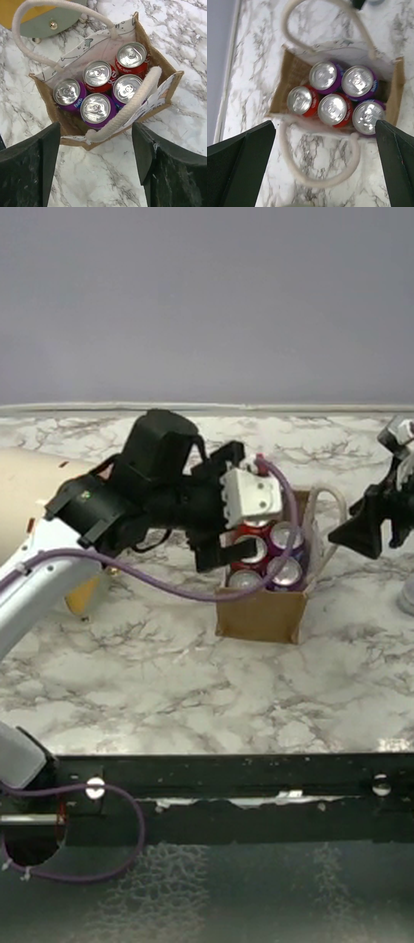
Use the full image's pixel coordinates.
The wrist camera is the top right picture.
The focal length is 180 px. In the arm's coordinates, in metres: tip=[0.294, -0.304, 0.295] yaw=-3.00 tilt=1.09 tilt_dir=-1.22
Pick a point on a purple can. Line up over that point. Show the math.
Purple can: at (359, 81)
Going straight down, the gripper lands at: (363, 128)
Error right in the image ≈ -0.003 m
Error up in the image ≈ 0.080 m
Image right, in the arm's axes = (cos(yaw), sin(yaw)) = (cos(-3.00), sin(-3.00)) = (-0.990, -0.141)
Image up, in the arm's axes = (-sin(yaw), cos(yaw)) = (0.141, -0.990)
Move = error right × image right + error up × image up = -0.003 × (-0.990, -0.141) + 0.080 × (0.141, -0.990) = (0.014, -0.079) m
Goal = tip + move = (0.294, -0.304) + (0.014, -0.079) = (0.308, -0.383) m
Length of the move = √(0.014² + (-0.079)²) = 0.080 m
Lined up already (within 0.02 m)? 0.080 ≥ 0.02, so no
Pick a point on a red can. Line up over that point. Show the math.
Red can: at (332, 110)
Going straight down, the gripper lands at: (363, 128)
Error right in the image ≈ -0.053 m
Error up in the image ≈ 0.033 m
Image right, in the arm's axes = (cos(yaw), sin(yaw)) = (cos(-3.00), sin(-3.00)) = (-0.990, -0.141)
Image up, in the arm's axes = (-sin(yaw), cos(yaw)) = (0.141, -0.990)
Move = error right × image right + error up × image up = -0.053 × (-0.990, -0.141) + 0.033 × (0.141, -0.990) = (0.057, -0.025) m
Goal = tip + move = (0.294, -0.304) + (0.057, -0.025) = (0.351, -0.329) m
Length of the move = √(0.057² + (-0.025)²) = 0.062 m
Lined up already (within 0.02 m)? 0.062 ≥ 0.02, so no
